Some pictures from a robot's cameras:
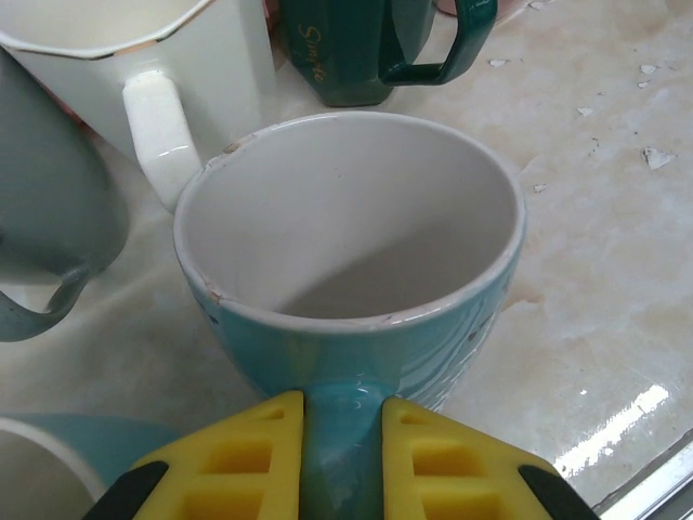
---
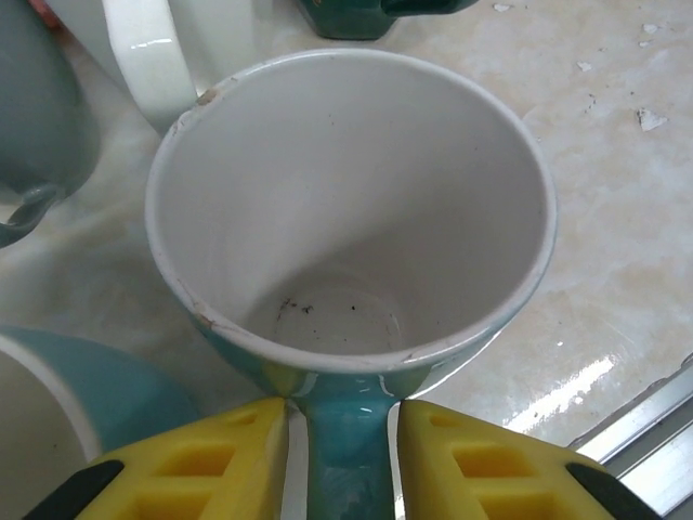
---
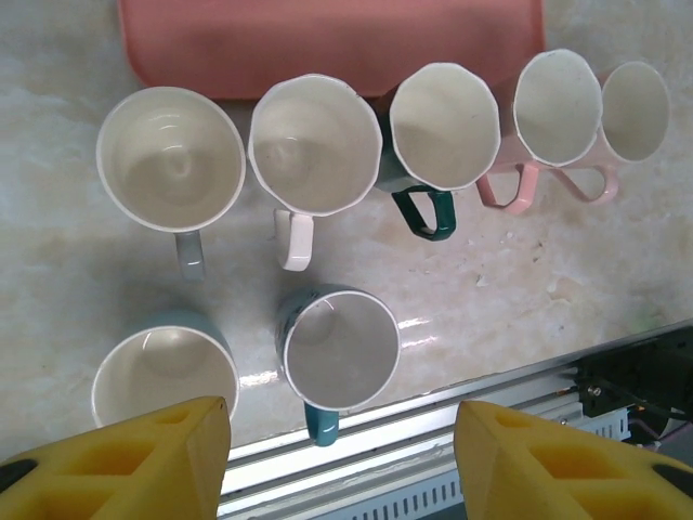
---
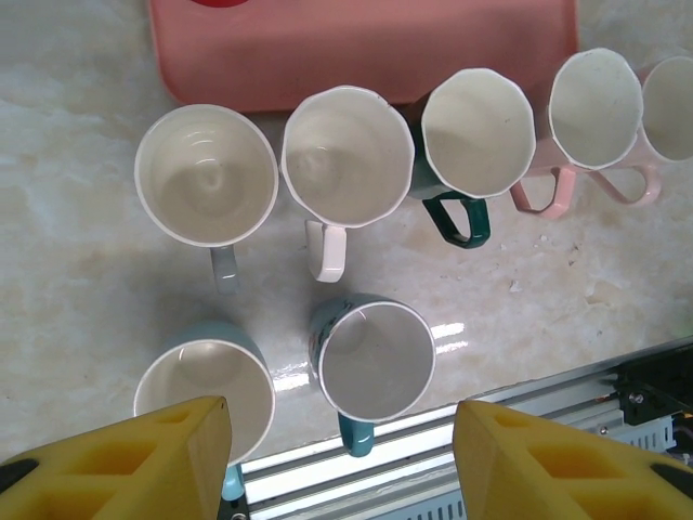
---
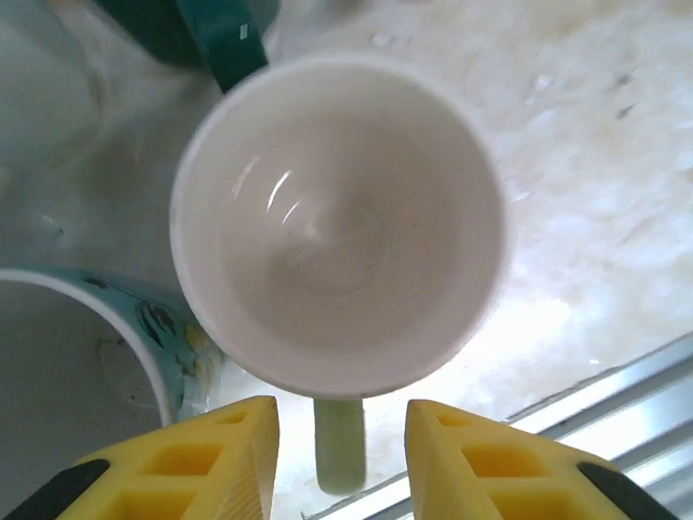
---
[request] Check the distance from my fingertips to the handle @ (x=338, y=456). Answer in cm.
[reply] 2.3 centimeters
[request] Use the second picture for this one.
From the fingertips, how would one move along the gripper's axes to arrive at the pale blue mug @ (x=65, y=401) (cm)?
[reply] left: 4.9 centimeters, up: 1.7 centimeters, back: 1.3 centimeters
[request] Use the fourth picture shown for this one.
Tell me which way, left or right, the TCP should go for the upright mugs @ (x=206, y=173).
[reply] left
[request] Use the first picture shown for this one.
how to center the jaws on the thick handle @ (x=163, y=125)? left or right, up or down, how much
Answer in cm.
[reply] left: 4.8 centimeters, up: 5.6 centimeters
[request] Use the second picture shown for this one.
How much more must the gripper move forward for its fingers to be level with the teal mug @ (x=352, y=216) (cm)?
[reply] 5.9 centimeters
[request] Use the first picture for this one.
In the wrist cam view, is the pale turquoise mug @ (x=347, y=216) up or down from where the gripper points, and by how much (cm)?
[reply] up: 2.2 centimeters
